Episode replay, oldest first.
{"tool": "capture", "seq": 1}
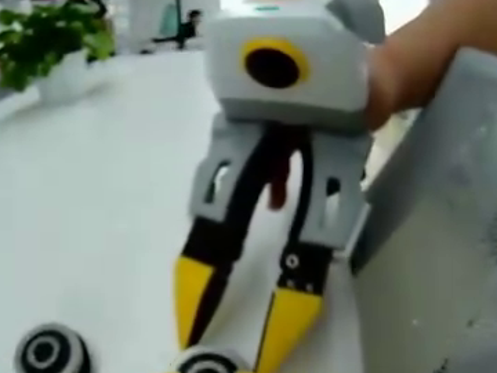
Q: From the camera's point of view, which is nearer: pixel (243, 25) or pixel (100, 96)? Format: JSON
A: {"value": "pixel (243, 25)"}
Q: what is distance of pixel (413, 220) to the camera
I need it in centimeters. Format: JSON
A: {"value_cm": 20.2}
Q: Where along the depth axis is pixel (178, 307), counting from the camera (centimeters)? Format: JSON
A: {"value_cm": 13.2}
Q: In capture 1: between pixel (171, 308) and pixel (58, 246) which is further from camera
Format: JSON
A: {"value": "pixel (58, 246)"}
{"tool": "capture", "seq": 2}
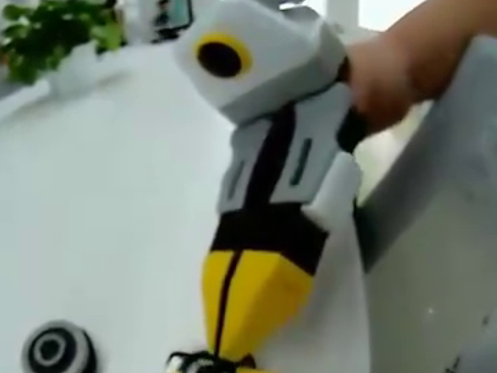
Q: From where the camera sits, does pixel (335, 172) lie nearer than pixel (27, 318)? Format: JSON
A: {"value": true}
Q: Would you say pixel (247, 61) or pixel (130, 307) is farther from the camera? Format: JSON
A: {"value": "pixel (130, 307)"}
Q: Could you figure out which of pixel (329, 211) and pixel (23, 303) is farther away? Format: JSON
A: {"value": "pixel (23, 303)"}
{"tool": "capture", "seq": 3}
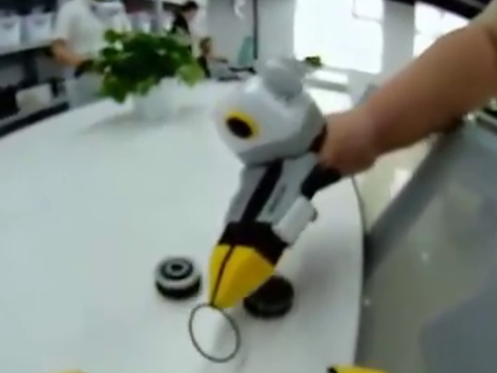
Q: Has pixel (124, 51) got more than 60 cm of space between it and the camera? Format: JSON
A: {"value": true}
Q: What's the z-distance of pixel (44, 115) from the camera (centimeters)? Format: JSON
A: {"value_cm": 215.0}
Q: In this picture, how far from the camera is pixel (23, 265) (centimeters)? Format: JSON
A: {"value_cm": 25.6}
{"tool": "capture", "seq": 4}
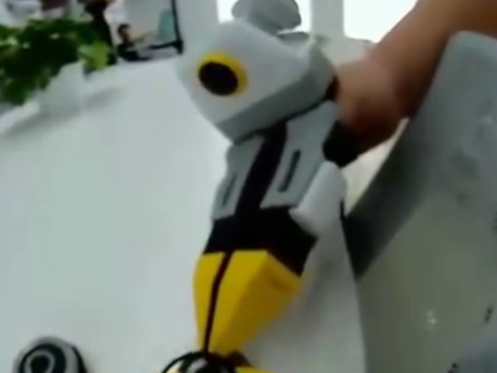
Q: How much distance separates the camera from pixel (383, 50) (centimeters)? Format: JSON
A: {"value_cm": 20.3}
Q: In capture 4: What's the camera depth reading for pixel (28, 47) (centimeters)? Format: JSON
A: {"value_cm": 49.8}
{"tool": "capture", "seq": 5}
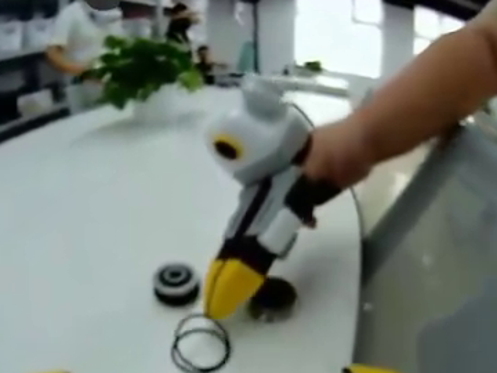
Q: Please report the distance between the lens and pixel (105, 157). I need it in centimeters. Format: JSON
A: {"value_cm": 61.1}
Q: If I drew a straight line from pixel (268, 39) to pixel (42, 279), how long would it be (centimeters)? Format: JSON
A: {"value_cm": 516.5}
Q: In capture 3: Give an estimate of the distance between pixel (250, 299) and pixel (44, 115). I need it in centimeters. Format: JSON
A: {"value_cm": 275.2}
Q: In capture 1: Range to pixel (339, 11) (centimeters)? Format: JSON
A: {"value_cm": 10.7}
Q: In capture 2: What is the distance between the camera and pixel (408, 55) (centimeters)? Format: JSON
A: {"value_cm": 17.3}
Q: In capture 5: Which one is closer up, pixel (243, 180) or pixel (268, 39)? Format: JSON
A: {"value": "pixel (243, 180)"}
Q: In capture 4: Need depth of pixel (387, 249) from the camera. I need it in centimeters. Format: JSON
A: {"value_cm": 20.9}
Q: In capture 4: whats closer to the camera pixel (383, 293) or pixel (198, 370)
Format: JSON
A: {"value": "pixel (198, 370)"}
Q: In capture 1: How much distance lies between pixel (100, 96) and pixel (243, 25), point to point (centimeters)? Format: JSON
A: {"value_cm": 68.2}
